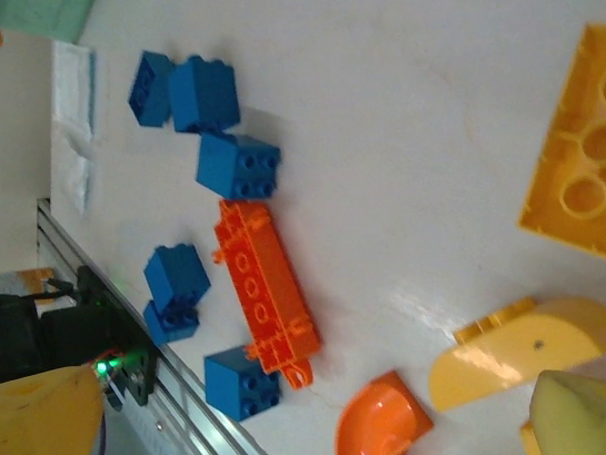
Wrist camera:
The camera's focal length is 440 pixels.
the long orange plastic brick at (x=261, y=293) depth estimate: 25 centimetres
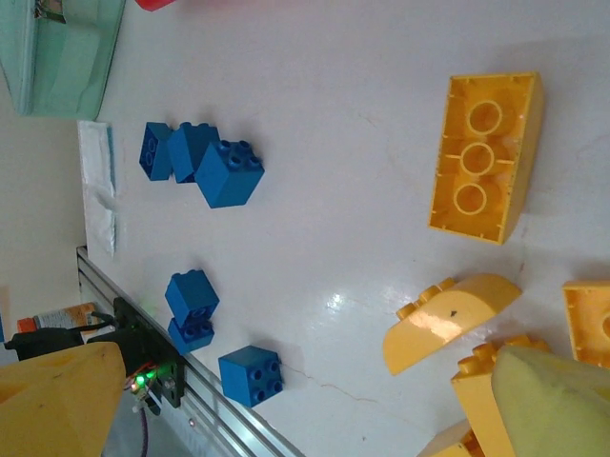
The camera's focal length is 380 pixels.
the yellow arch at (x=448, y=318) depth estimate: 16 centimetres
